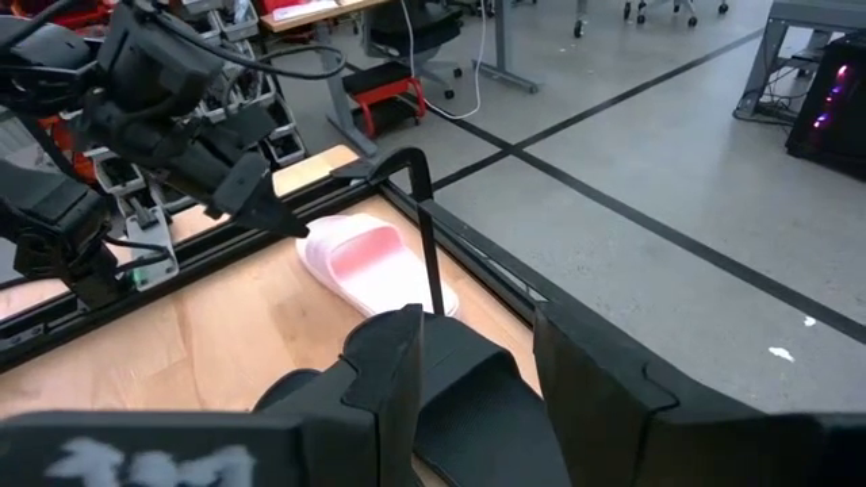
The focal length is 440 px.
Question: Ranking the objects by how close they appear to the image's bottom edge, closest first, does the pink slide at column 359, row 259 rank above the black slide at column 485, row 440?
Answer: no

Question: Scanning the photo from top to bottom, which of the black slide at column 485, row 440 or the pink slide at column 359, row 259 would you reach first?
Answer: the pink slide

